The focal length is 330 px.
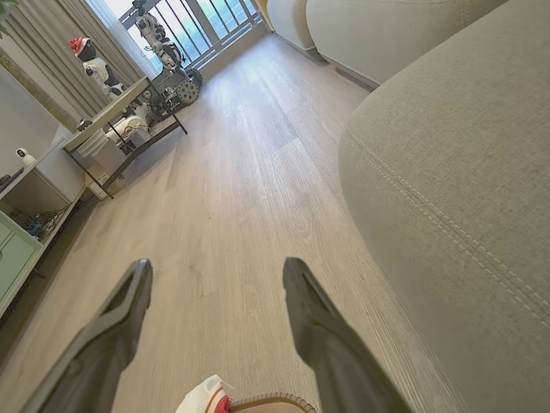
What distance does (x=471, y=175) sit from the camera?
30.3 centimetres

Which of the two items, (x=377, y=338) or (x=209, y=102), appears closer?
(x=377, y=338)

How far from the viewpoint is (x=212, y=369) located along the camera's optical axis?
2.325 feet

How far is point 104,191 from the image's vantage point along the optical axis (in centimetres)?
217.4

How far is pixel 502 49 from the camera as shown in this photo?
1.190ft

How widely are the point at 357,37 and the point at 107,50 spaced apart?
10.052 feet

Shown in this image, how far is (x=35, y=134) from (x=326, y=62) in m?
2.449

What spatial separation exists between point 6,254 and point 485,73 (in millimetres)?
1872

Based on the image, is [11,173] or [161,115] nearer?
[11,173]

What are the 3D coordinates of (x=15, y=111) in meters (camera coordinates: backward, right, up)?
(-2.464, -2.198, 0.823)

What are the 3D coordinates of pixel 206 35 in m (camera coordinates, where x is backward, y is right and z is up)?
(-3.486, -0.733, 1.835)

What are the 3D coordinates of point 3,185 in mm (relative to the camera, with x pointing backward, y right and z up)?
(-1773, -1669, 136)

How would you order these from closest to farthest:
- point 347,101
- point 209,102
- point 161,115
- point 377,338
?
point 377,338 → point 347,101 → point 209,102 → point 161,115

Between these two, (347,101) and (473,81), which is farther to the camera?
(347,101)

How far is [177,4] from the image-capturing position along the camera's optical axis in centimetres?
329.8

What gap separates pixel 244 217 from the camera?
1.103 metres

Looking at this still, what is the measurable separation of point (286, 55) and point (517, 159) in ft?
7.491

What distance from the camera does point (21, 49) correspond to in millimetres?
2931

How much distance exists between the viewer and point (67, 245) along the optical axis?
1.930 meters

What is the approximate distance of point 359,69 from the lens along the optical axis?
111.1cm

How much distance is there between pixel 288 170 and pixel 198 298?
535mm

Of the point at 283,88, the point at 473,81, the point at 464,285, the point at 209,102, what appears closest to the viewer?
the point at 464,285

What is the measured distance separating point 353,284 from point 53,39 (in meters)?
3.745
